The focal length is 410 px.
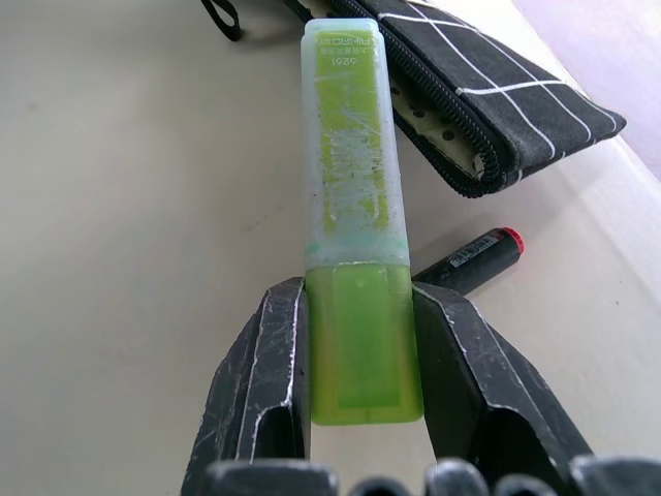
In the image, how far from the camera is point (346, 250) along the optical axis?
9.1 centimetres

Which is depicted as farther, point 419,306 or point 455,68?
point 455,68

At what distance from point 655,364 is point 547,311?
0.05 metres

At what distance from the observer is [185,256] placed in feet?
0.54

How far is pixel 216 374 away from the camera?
2.51 inches

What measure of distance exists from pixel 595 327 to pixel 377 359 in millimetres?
144

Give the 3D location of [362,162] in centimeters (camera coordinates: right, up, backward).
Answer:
(0.9, 2.1, -10.0)

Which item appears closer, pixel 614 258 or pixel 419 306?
pixel 419 306

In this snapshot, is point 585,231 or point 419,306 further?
point 585,231

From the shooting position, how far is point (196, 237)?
6.59 inches

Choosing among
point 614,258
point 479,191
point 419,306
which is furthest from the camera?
point 614,258

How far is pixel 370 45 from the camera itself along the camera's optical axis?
0.375ft

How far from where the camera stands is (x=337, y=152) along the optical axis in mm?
101

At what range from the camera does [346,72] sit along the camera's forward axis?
0.11 metres

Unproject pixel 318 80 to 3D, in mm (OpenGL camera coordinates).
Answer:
(-2, 45, -110)

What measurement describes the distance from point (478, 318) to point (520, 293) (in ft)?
0.39

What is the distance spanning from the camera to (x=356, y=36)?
11.5 cm

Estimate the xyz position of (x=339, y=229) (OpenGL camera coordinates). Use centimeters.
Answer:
(0.3, 0.4, -9.4)

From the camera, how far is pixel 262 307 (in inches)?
3.13

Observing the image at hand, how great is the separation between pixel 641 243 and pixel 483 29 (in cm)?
13.7

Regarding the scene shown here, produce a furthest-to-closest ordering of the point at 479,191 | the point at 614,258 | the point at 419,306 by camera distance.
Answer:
the point at 614,258
the point at 479,191
the point at 419,306

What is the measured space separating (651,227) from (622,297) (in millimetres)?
43

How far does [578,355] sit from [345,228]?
14.0 cm
